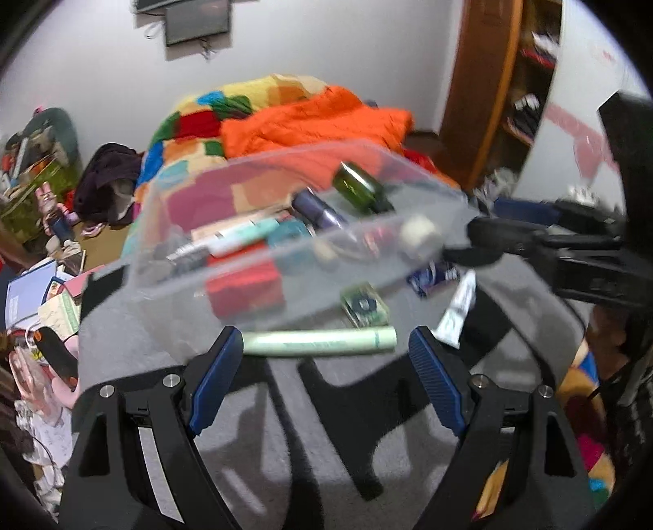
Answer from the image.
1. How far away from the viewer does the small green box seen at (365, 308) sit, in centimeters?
18.2 centimeters.
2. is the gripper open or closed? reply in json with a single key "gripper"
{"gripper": "open"}
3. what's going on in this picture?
a gripper with blue-padded jaws is held over a grey and black patterned surface with a clear plastic bin of small items on it, in a cluttered room with colourful bedding behind.
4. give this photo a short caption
clear bin of odds and ends in a messy room
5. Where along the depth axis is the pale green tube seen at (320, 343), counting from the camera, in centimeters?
15.8 centimeters.
